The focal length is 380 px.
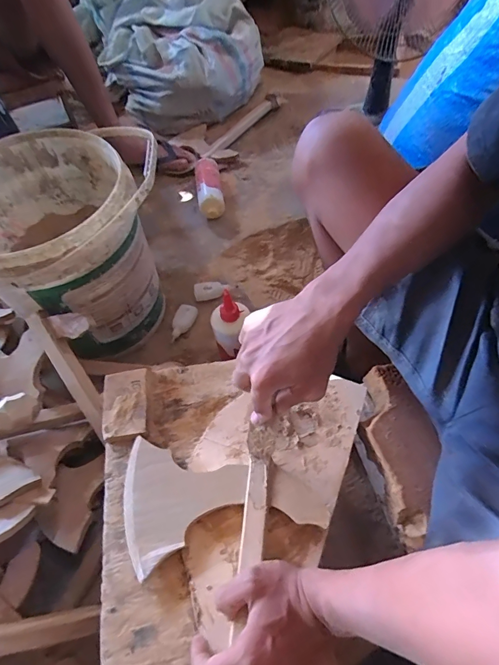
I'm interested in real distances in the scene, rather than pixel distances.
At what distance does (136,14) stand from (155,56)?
16.0cm

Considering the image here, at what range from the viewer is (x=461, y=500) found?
38.0 cm

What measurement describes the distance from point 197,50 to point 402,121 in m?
0.769

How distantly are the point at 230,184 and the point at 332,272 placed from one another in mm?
794

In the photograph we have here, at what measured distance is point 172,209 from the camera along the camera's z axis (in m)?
1.016

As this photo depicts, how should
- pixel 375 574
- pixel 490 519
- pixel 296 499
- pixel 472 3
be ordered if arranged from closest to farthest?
pixel 375 574 → pixel 490 519 → pixel 296 499 → pixel 472 3

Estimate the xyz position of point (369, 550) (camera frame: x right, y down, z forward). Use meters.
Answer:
(0.184, 0.334, 0.580)

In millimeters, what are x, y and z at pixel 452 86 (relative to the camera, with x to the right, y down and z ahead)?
(312, -377, 582)

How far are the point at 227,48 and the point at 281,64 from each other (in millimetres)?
293

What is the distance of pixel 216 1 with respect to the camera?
1.148 meters

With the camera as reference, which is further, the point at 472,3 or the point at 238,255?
the point at 238,255

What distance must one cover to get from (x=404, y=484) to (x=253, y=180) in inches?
35.51

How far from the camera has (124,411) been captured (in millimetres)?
499

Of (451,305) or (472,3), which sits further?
(472,3)

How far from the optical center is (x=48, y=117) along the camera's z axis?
4.113 ft

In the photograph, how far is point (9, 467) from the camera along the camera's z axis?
0.521 metres

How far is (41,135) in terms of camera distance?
0.642m

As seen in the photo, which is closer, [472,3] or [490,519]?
[490,519]

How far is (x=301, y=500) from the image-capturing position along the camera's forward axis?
42.2 centimetres

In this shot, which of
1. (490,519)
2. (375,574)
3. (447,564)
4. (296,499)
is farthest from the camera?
(296,499)

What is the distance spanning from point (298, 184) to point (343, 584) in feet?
1.441

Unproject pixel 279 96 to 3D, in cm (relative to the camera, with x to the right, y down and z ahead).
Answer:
(9.5, -76.4, 122.5)

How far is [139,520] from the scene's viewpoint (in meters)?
0.430
